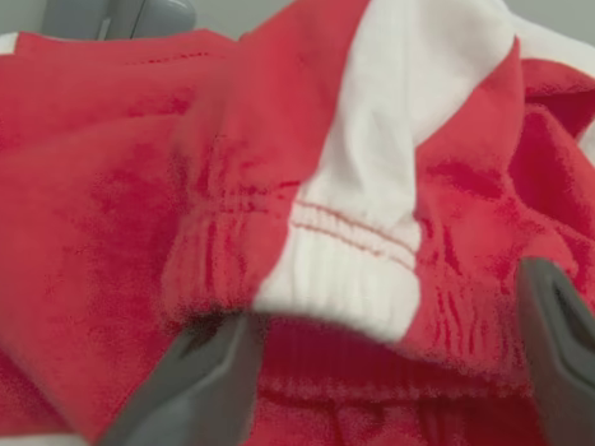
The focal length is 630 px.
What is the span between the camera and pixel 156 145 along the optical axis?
0.427 feet

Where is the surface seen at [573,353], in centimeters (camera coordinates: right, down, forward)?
(3.9, 1.8, 8.2)

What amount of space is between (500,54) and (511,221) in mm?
34

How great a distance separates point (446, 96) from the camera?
122 millimetres

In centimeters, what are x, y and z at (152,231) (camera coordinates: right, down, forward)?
(-2.7, 0.2, 12.3)

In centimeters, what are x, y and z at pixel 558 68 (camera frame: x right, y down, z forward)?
(6.1, -3.7, 14.3)

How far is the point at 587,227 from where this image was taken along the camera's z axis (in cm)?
13.1

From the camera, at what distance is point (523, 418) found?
112 millimetres

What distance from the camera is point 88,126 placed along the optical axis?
136 mm

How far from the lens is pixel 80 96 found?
0.141 meters

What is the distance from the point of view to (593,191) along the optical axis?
0.442 feet

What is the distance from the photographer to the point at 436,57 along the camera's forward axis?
0.123m

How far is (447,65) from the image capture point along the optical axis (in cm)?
12.3
